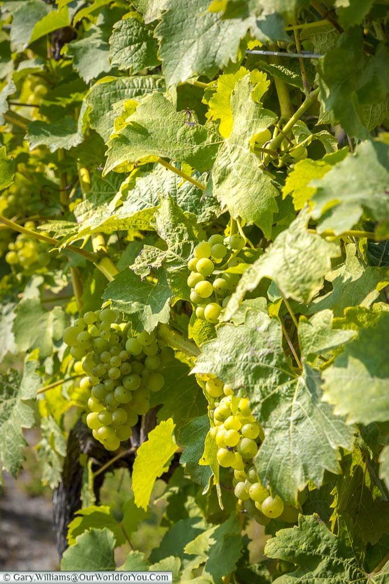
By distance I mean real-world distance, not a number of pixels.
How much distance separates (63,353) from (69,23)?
2.48ft

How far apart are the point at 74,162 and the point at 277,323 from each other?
2.89 feet

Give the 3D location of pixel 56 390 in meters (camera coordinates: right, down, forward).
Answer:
(-0.35, 0.25, 1.42)

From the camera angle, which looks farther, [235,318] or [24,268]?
[24,268]

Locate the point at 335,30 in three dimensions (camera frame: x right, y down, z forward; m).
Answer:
(0.18, -0.33, 0.70)

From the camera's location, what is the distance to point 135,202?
2.93 feet

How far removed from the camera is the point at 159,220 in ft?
2.70

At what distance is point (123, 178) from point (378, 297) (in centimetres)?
56

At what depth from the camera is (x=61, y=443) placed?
1.39m

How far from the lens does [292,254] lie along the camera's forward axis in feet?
1.88

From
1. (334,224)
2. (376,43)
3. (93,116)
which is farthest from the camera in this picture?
(93,116)

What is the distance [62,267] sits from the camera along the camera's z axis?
1471 millimetres

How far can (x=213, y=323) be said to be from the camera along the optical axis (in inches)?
29.6

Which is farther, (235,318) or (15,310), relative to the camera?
(15,310)

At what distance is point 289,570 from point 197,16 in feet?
3.03

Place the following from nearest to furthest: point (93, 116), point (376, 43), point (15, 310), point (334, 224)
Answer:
point (334, 224)
point (376, 43)
point (93, 116)
point (15, 310)

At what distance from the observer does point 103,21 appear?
1.20 m

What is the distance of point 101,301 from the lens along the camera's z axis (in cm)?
111

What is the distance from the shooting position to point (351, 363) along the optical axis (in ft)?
1.76

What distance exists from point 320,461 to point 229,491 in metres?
0.60

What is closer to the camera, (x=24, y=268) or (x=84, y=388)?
(x=84, y=388)

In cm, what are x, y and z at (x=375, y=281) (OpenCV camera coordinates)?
(23, -1, 71)

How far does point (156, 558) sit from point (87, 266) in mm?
664
